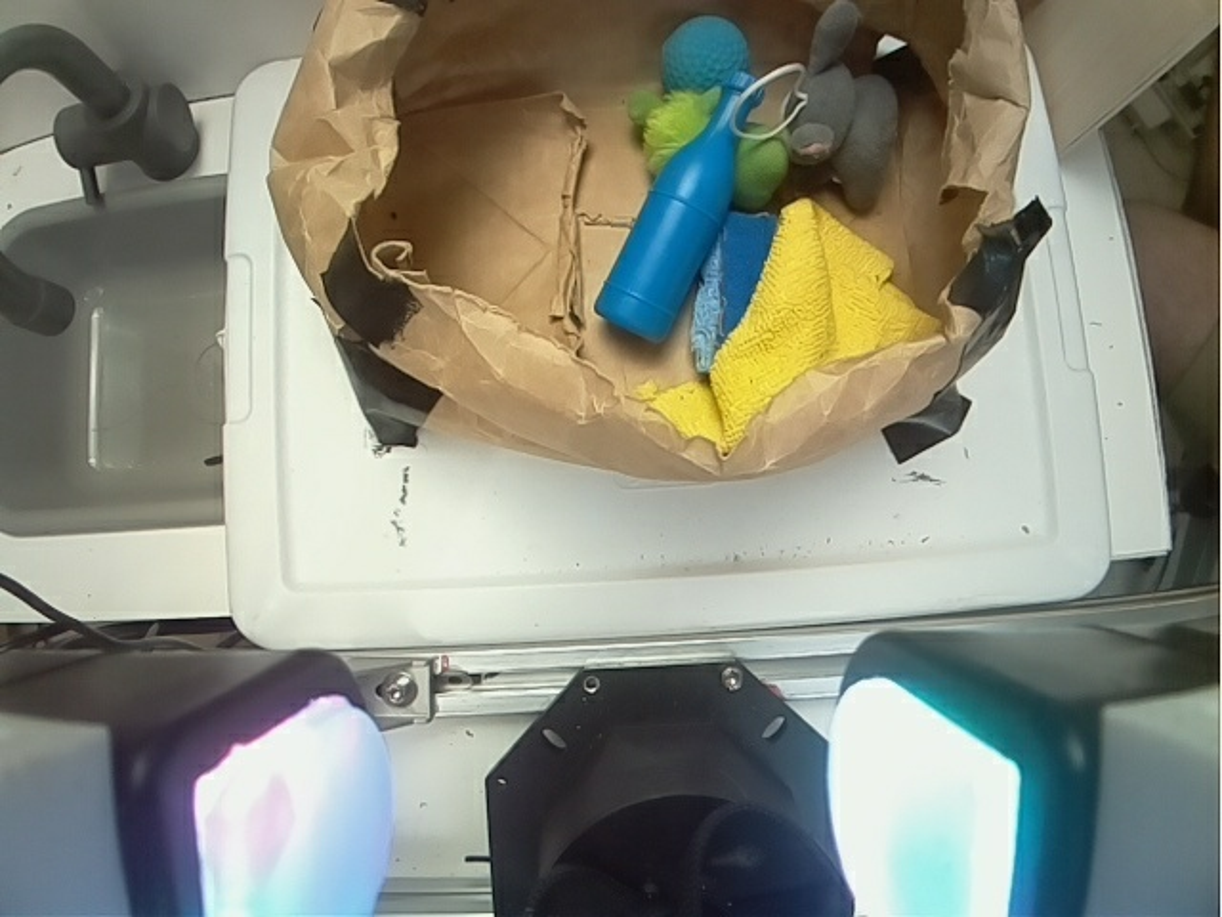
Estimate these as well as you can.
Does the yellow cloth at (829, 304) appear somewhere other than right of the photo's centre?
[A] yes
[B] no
B

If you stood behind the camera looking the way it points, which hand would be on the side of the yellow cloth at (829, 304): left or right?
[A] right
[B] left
A

